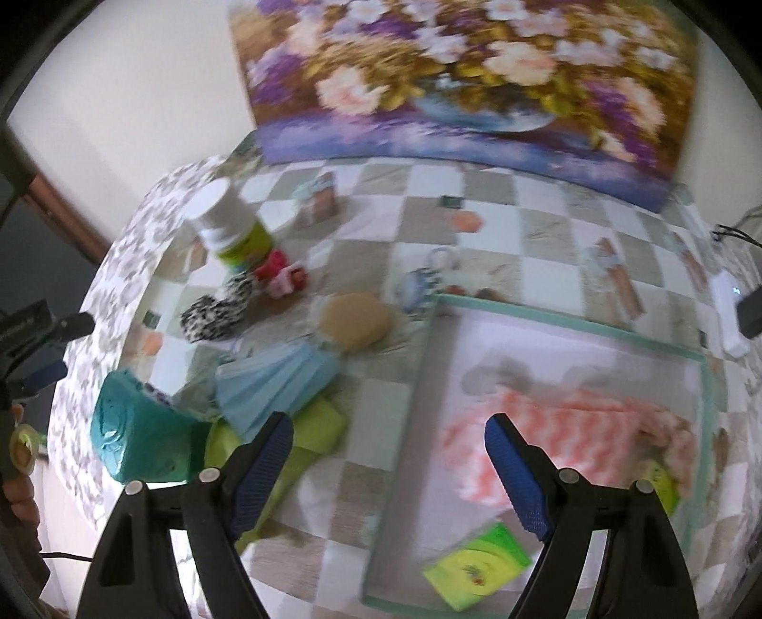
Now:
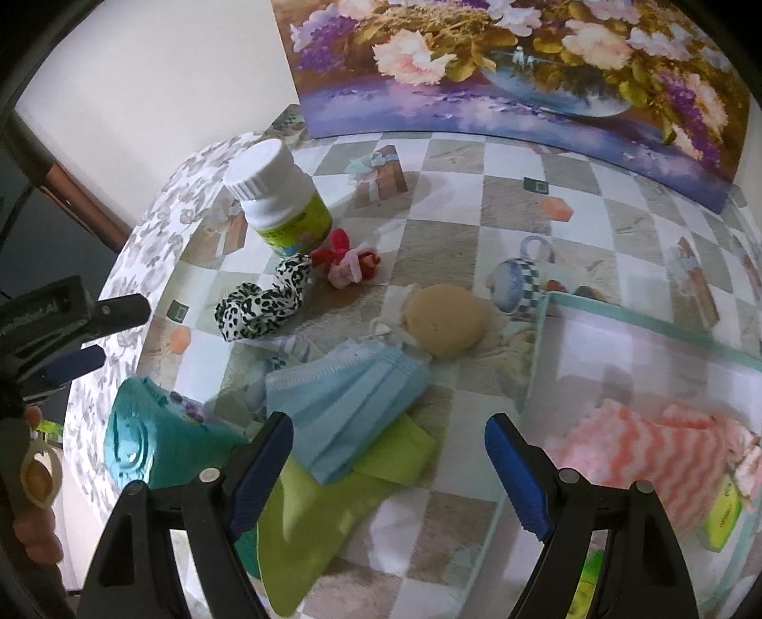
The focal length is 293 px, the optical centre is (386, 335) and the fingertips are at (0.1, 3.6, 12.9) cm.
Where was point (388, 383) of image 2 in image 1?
[303, 372]
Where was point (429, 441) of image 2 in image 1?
[341, 419]
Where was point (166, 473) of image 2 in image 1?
[141, 445]
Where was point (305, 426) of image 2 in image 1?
[240, 406]
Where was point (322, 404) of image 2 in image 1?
[253, 388]
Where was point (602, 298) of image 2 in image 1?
[500, 298]
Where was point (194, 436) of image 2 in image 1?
[164, 419]
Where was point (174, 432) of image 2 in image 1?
[149, 416]
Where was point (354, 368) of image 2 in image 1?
[281, 361]
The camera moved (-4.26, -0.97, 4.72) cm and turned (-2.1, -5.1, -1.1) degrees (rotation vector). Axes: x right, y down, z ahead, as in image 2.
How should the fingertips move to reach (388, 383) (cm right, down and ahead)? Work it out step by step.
In image 1: (303, 372)
Lens distortion: small
With the camera's turn undone = (303, 372) rotated by (2.1, 5.1, 1.1) degrees = (330, 359)
Parallax in x = 330 − 388 = -58 px
Pixels from centre = 330 − 386 = -56 px
Depth = (focal length × move right − pixels from centre × move ahead) ÷ parallax = (293 × (-4.26) − (-56) × 4.72) ÷ (-58) = (-1248.18 − (-264.32)) ÷ (-58) = -983.86 ÷ (-58) = 17.0 cm
Right of the camera = (x − centre x) × depth ÷ focal length = (388 − 386) × 17.0 ÷ 293 = 0.1 cm
Down from the camera = (y − centre y) × depth ÷ focal length = (383 − 335) × 17.0 ÷ 293 = 2.8 cm
From the fingertips = (right, down, depth) − fingertips = (0.1, 2.8, 17.0) − (0.1, 3.6, 12.9) = (0.0, -0.8, 4.1) cm
Would the fingertips close on that exact spot? no
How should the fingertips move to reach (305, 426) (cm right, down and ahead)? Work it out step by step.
In image 1: (240, 406)
Lens distortion: too large to triangulate
Depth ≈ 14.9 cm
Right of the camera ≈ -4.4 cm
Down from the camera ≈ 4.9 cm
From the fingertips = (right, down, depth) − fingertips = (-4.4, 4.9, 14.9) − (0.1, 3.6, 12.9) = (-4.5, 1.3, 2.0) cm
Would the fingertips close on that exact spot? no
